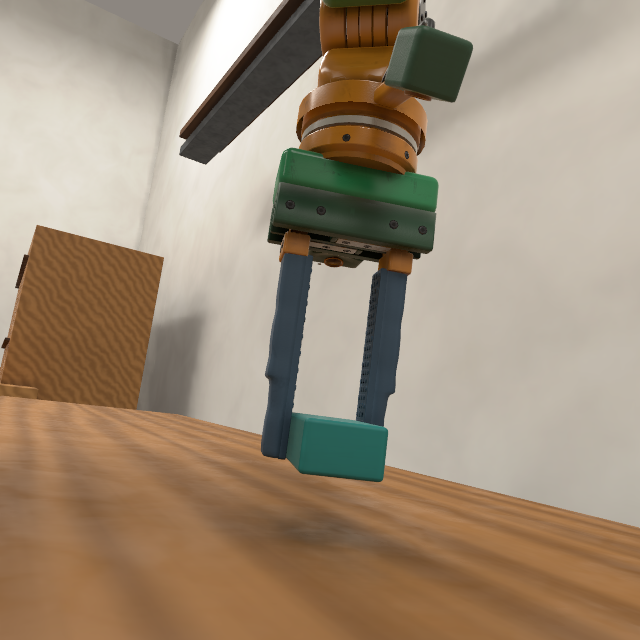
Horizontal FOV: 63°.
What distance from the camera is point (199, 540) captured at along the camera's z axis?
7.74 inches

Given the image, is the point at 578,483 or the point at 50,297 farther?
the point at 50,297

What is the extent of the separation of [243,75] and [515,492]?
141.7 centimetres

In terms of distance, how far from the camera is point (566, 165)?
102.0 cm

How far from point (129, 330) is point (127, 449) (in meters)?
2.07

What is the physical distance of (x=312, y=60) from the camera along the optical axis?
4.902 feet

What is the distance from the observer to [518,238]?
3.555 feet

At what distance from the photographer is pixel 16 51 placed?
13.623 ft

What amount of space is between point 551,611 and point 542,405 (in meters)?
0.87

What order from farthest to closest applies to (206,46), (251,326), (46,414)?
(206,46) > (251,326) > (46,414)

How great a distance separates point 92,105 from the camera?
442.7 cm

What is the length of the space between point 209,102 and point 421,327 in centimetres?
116.2

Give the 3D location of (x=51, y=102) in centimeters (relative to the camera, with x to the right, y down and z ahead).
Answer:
(-219.0, -177.4, 425.9)

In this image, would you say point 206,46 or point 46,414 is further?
point 206,46

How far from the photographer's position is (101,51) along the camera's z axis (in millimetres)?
4501

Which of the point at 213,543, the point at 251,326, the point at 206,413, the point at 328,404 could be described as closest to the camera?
the point at 213,543

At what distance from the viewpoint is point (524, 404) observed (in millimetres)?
994

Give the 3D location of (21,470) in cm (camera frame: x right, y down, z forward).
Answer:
(-16.7, 8.4, 29.2)

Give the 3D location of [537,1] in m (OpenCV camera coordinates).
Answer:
(0.487, -0.713, 1.168)

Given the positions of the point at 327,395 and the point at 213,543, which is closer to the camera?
the point at 213,543

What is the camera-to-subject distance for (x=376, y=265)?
149.2 cm

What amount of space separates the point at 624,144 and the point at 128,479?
3.238ft

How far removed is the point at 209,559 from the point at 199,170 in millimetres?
3409
